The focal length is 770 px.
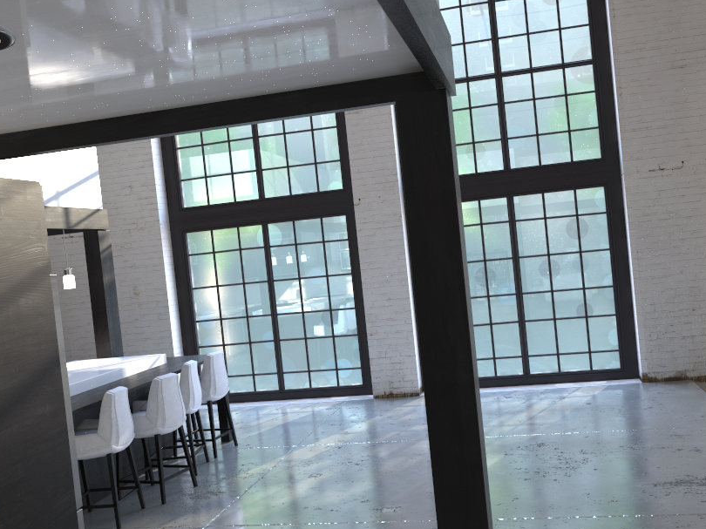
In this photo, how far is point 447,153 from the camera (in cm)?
235

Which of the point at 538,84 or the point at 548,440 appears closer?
the point at 548,440

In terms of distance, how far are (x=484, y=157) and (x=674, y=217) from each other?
7.20 feet

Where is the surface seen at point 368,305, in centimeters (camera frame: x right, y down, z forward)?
(18, 48, 906)

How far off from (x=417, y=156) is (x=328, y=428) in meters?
5.76

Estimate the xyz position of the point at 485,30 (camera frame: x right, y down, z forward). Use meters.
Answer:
(1.53, -2.70, 8.95)

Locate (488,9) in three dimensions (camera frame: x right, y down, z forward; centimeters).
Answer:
(156, -294, 892)

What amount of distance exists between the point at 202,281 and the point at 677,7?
634 centimetres

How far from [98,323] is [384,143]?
373cm

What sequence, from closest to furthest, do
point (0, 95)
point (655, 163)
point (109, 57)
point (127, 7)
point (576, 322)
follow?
point (127, 7) < point (109, 57) < point (0, 95) < point (655, 163) < point (576, 322)

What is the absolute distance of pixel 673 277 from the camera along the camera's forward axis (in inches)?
326

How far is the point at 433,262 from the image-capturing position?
237 centimetres

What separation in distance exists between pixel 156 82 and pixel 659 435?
5355mm

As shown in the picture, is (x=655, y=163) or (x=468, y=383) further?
(x=655, y=163)

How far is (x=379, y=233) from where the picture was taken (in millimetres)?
8995

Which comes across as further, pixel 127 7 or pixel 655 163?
pixel 655 163

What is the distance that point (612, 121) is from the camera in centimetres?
860

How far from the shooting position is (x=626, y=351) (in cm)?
866

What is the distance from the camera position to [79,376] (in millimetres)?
6229

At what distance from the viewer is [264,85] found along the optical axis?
247cm

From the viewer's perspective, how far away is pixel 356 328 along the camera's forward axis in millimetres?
9429

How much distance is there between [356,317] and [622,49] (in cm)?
426

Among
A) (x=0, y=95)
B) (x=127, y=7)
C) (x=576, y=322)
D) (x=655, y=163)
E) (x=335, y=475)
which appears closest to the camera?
(x=127, y=7)
